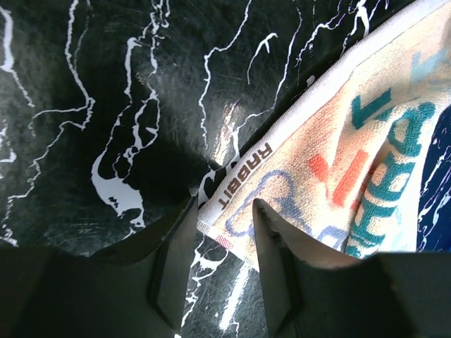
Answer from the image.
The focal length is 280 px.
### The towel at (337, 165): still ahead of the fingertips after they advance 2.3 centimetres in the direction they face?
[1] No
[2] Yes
2

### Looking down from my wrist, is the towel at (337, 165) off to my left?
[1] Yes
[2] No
2

